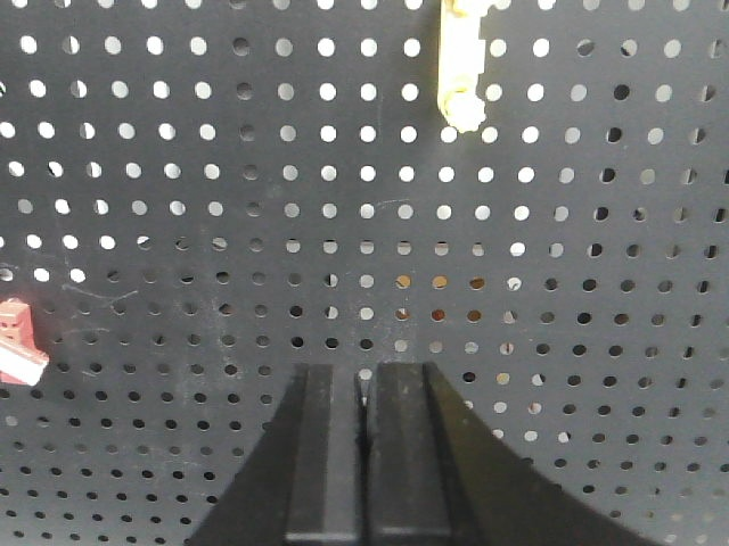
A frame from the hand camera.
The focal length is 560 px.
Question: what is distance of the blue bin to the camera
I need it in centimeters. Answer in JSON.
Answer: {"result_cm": null}

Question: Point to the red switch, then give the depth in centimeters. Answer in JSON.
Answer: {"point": [17, 342], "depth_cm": 25.5}

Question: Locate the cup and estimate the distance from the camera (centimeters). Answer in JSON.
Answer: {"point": null, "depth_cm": null}

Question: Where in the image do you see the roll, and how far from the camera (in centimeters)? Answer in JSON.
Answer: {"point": null, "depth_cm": null}

